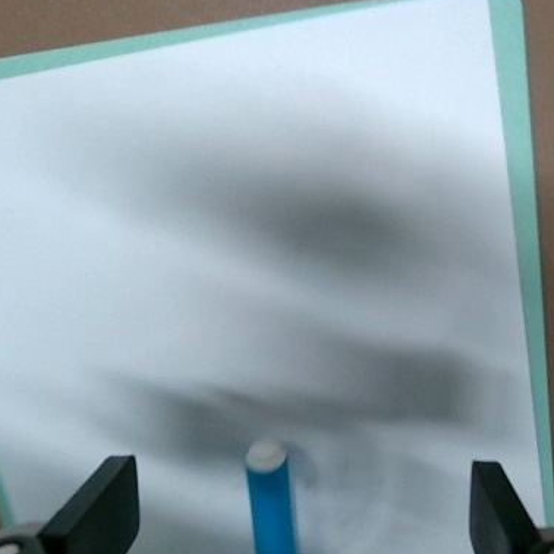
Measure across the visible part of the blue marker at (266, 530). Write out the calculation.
Physical span ≈ 1.6 cm
Edges: (252, 532), (294, 527)
Span in the image = √((294 - 252)² + (532 - 527)²) = 42 px
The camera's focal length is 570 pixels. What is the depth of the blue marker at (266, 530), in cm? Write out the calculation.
Depth = focal length × physical span / span in the image = 570 × 1.6 / 42 = 21.7 cm
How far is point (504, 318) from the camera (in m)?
0.204
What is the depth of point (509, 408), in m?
0.212
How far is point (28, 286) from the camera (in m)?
0.206
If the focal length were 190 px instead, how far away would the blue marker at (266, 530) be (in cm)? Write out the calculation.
Depth = focal length × physical span / span in the image = 190 × 1.6 / 42 = 7.2 cm
